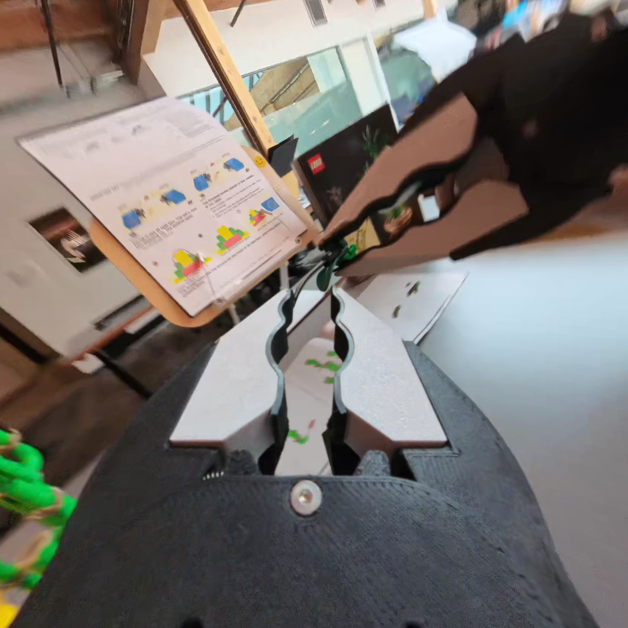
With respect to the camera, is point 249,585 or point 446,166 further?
point 446,166

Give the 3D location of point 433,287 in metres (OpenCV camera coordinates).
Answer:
(0.197, -0.044, 0.432)

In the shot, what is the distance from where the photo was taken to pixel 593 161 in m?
0.120

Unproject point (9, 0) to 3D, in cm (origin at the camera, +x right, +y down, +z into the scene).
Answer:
(-288.8, -297.2, 250.0)

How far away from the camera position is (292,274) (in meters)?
0.870

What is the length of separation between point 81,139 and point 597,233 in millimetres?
791

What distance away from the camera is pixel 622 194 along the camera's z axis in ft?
1.270

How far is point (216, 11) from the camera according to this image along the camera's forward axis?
3.743 meters

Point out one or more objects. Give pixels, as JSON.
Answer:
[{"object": "thin dark stem", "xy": [302, 284]}]

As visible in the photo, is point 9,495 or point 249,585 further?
point 9,495

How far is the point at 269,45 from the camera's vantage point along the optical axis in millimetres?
4279

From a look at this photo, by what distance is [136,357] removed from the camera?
346.2cm

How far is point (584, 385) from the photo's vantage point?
0.224 meters

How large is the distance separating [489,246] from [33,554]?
297 mm

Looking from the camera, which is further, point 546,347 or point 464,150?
point 546,347

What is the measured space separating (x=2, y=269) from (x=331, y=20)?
6673 millimetres

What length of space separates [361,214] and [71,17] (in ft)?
16.135

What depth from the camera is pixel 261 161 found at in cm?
53.5
